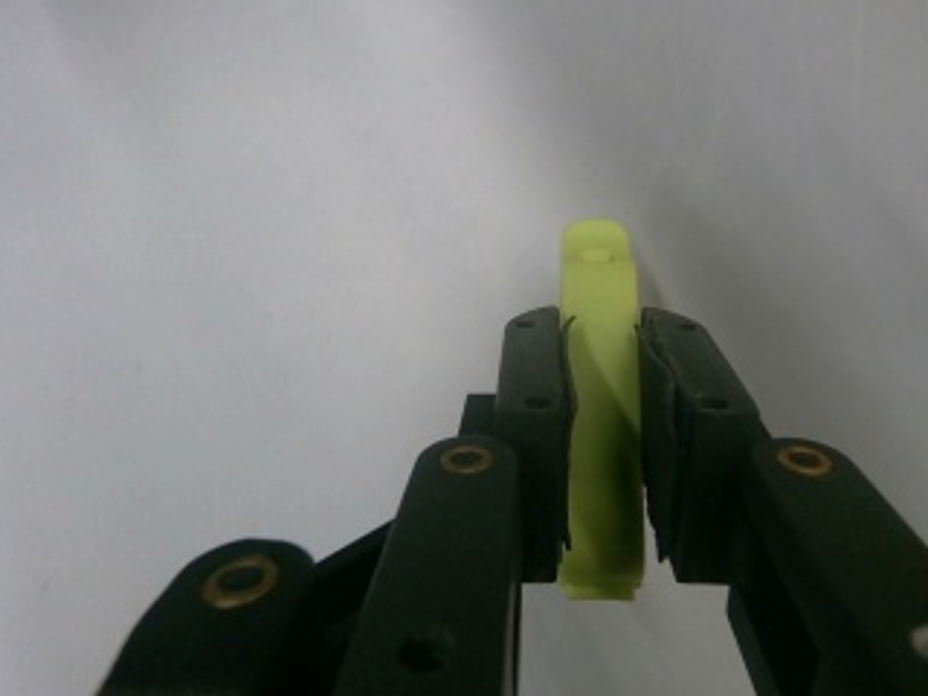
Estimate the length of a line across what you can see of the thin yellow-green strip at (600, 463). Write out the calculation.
Real size ≈ 6.0 cm
Edge pixels: (600, 221), (600, 598)
Apparent size = 598 - 221 = 377 px
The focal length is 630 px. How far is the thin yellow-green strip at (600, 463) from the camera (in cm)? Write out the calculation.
Depth = focal length × real size / apparent size = 630 × 6.0 / 377 = 10.0 cm
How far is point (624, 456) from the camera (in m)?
0.09
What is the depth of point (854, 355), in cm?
13.4
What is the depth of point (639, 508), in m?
0.09
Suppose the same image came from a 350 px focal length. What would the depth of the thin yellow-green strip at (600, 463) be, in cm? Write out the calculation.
Depth = focal length × real size / apparent size = 350 × 6.0 / 377 = 5.6 cm
